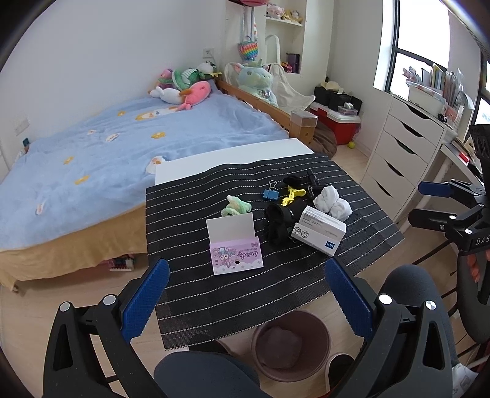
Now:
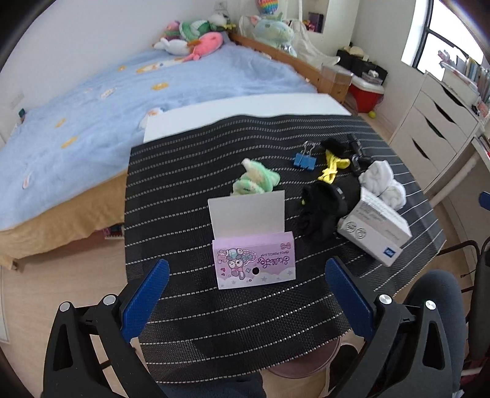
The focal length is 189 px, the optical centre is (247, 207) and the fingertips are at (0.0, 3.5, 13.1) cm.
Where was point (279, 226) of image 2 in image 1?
[250, 234]
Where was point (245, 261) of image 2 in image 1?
[230, 255]
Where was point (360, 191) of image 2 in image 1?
[305, 208]
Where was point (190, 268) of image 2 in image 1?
[194, 265]
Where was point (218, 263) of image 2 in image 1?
[213, 257]
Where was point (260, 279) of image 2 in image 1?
[240, 267]
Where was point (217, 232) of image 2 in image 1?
[212, 240]
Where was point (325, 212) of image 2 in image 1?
[278, 223]
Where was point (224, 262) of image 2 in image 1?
[217, 256]
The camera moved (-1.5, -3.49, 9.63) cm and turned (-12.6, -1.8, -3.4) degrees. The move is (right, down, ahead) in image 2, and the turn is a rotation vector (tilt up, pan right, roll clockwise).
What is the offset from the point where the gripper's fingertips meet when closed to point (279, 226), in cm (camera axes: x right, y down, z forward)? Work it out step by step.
In image 1: (250, 234)
Lens distortion: small
With the camera's turn undone = (250, 234) rotated by (12.6, 1.8, 3.4) degrees = (256, 193)
Shift in y = 193 − 226 = -33 px
Pixels from centre = 193 − 207 = -14 px
Depth = (focal length × move down − pixels from centre × move ahead) / shift = (189 × (-3.49) − (-14) × 9.63) / (-33) = (-659.61 − (-134.82)) / (-33) = -524.79 / (-33) = 15.9 cm
Right of the camera = (x − centre x) × depth / focal length = (279 − 247) × 15.9 / 189 = 2.7 cm
Down from the camera = (y − centre y) × depth / focal length = (226 − 207) × 15.9 / 189 = 1.6 cm
Offset = (right, down, depth) − fingertips = (2.7, 1.6, 15.9) − (0.0, 3.5, 13.1) = (2.7, -1.9, 2.8) cm
Would the fingertips close on that exact spot? no
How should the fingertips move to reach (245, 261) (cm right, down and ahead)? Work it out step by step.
In image 1: (230, 255)
Lens distortion: small
With the camera's turn undone = (230, 255) rotated by (12.6, 1.8, 3.4) degrees = (235, 212)
Shift in y = 212 − 261 = -49 px
Pixels from centre = 212 − 207 = 5 px
Depth = (focal length × move down − pixels from centre × move ahead) / shift = (189 × (-3.49) − 5 × 9.63) / (-49) = (-659.61 − 48.15) / (-49) = -707.76 / (-49) = 14.4 cm
Right of the camera ≈ -0.1 cm
Down from the camera ≈ 4.3 cm
Offset = (right, down, depth) − fingertips = (-0.1, 4.3, 14.4) − (0.0, 3.5, 13.1) = (-0.1, 0.8, 1.3) cm
Would the fingertips close on that exact spot? maybe
